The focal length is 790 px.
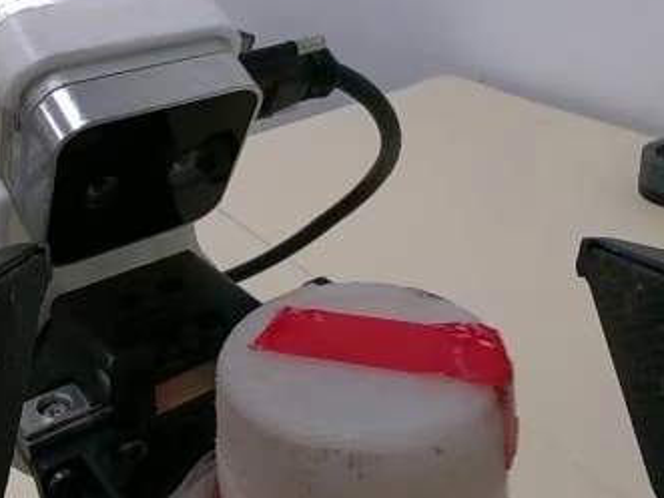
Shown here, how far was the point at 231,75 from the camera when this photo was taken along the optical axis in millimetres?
139

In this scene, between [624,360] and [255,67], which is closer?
[624,360]

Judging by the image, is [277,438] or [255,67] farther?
[255,67]

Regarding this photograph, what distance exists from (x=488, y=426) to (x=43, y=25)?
9.4 centimetres

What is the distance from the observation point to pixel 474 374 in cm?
9.7

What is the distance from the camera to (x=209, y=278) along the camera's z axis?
0.567ft

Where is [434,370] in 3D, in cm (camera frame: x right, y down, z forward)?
(1.2, 1.4, 9.7)

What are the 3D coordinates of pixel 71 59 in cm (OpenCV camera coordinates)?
(-4.3, -3.1, 12.6)

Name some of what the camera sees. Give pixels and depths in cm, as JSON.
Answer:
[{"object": "cap", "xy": [364, 426], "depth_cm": 9.0}]

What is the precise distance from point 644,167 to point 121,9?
1.816ft

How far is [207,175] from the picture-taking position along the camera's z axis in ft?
0.509

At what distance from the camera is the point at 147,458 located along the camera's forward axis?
0.480 feet

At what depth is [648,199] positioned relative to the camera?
61.6cm

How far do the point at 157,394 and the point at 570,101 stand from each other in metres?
0.715

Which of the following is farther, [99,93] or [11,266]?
[99,93]

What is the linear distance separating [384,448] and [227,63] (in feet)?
0.259

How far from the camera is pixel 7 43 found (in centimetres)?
12.6

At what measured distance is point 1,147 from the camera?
5.33 inches
